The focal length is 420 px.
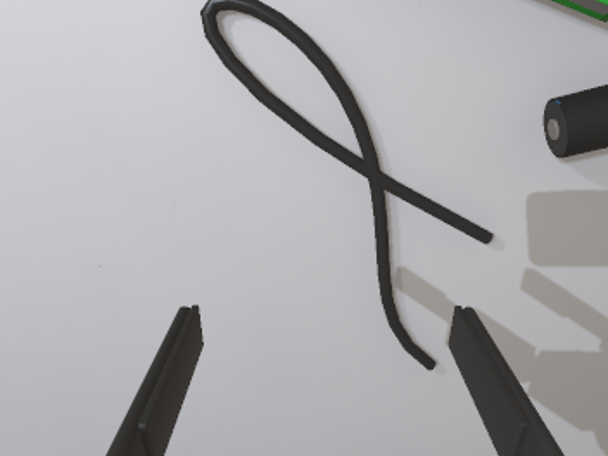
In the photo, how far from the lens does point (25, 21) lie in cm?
20.4

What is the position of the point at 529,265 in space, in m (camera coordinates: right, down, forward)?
(0.120, 0.021, 0.216)

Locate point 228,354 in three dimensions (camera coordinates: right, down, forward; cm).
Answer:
(-4.6, 8.0, 26.1)

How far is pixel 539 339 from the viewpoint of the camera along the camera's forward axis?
0.759 ft

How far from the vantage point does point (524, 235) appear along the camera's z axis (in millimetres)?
211

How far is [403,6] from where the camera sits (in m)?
0.182

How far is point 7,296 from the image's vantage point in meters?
0.265

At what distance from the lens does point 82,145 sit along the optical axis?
0.223m

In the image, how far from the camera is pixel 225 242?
0.765 feet

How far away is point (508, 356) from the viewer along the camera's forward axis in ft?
0.780

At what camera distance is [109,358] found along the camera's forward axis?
0.273m
